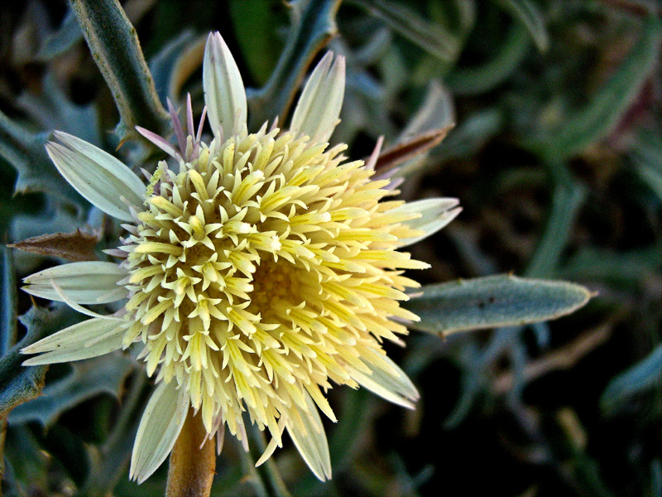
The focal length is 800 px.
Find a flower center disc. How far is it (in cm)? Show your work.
Pixel: (266, 276)
Edge pixels: (176, 380), (360, 161)
Apparent size = sqrt((360 - 176)^2 + (380 - 161)^2) = 286 px
Actual size: about 2.1 cm
Depth = focal length * actual size / apparent size = 800 * 2.1 / 286 = 5.9 cm
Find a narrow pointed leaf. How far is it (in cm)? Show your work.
Pixel: (493, 303)
Edge pixels: (409, 310), (589, 295)
Apparent size = sqrt((589 - 409)^2 + (310 - 295)^2) = 181 px
Actual size: about 1.6 cm
Depth = focal length * actual size / apparent size = 800 * 1.6 / 181 = 7.1 cm
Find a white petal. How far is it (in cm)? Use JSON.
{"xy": [79, 282], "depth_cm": 5.8}
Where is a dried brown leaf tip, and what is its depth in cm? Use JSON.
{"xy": [61, 245], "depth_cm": 5.7}
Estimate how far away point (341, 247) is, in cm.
6.1
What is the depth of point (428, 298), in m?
0.07
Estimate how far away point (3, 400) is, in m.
0.06
